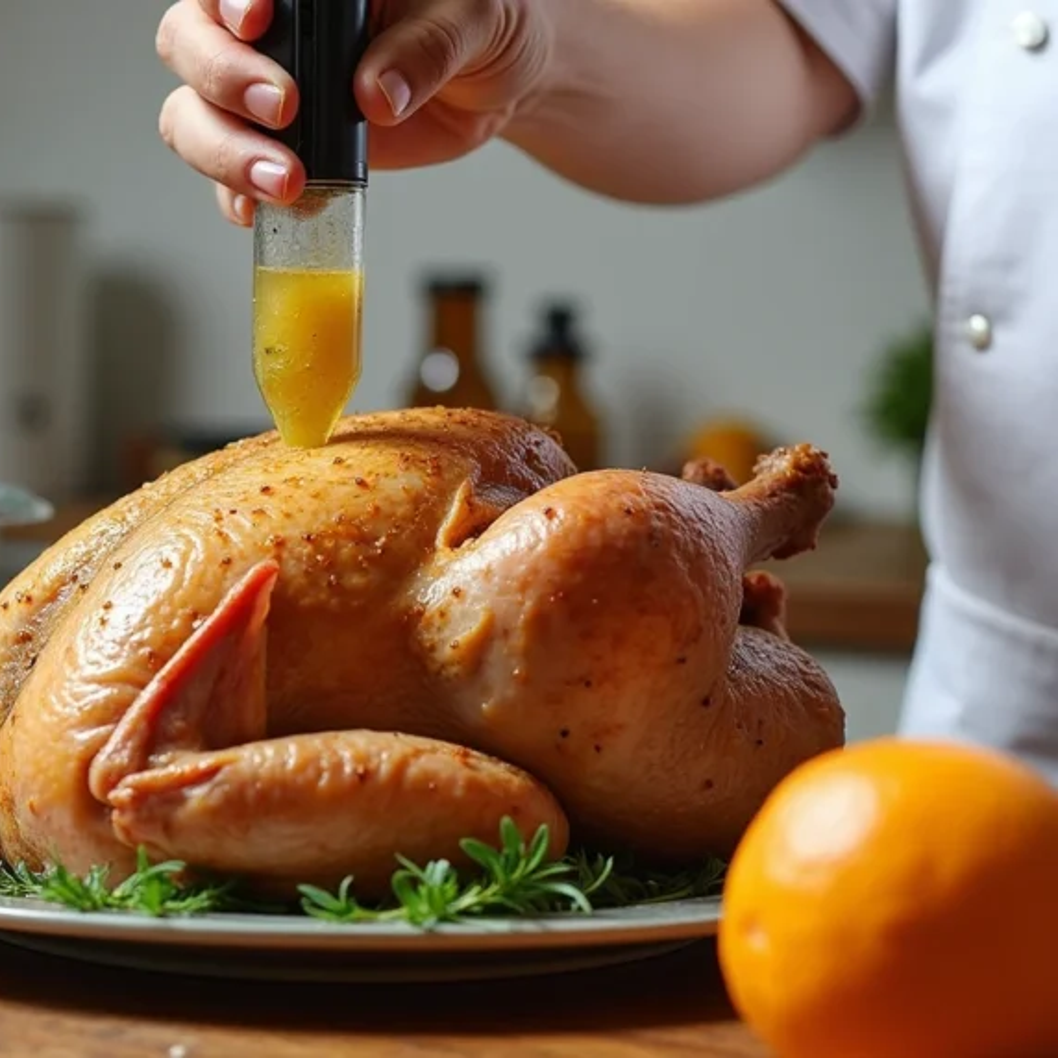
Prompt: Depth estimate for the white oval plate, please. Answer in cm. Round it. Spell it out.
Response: one hundred six centimetres

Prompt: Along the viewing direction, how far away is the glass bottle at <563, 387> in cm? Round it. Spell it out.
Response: two hundred seventy-two centimetres

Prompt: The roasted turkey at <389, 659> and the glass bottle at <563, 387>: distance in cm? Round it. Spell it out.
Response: one hundred fifty-nine centimetres

